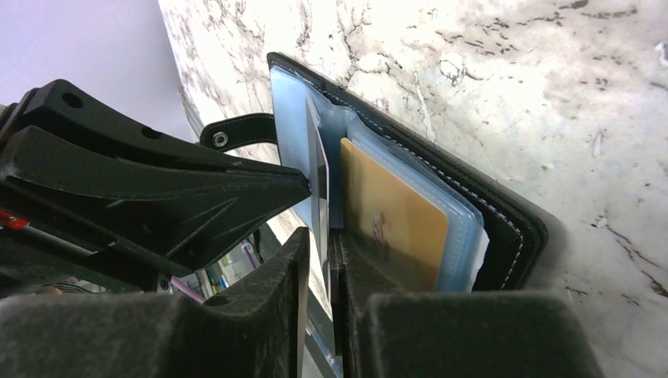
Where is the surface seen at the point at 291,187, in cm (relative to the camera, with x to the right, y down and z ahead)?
(-2.3, -0.2, 17.4)

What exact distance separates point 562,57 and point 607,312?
54mm

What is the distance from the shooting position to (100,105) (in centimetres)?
15.3

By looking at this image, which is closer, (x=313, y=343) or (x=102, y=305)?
(x=102, y=305)

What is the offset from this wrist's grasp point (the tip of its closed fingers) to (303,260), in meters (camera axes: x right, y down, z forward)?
(-0.004, 0.004, -0.039)

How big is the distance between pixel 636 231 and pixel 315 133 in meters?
0.103

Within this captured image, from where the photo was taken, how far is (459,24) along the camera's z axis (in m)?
0.080

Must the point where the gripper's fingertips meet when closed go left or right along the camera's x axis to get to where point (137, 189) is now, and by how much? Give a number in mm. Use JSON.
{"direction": "left", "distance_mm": 76}

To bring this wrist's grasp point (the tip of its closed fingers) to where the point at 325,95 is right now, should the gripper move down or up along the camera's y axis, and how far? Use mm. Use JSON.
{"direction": "up", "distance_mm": 58}

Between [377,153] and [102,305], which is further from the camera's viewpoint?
[377,153]

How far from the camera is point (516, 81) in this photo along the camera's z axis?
73mm

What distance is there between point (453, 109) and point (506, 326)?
0.070 meters

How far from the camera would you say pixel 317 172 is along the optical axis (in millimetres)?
153

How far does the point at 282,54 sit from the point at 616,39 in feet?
0.486

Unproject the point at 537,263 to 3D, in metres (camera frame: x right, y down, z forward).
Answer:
(0.050, 0.018, 0.084)

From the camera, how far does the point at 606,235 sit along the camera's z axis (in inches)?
2.66

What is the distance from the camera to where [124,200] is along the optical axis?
0.152 meters

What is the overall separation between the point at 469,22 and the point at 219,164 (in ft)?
0.422

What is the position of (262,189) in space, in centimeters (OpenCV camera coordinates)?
(-3.7, -0.1, 17.0)

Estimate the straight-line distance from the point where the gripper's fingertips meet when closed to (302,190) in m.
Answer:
0.036

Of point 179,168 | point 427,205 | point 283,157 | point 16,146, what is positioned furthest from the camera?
point 283,157

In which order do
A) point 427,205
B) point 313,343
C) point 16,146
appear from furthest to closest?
point 313,343 > point 16,146 > point 427,205

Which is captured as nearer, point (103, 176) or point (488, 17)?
point (488, 17)

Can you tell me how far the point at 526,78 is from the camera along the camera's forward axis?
0.071m

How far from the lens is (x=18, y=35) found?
484mm

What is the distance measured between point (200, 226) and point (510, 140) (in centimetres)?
14.6

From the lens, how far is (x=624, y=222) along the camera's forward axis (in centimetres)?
6.4
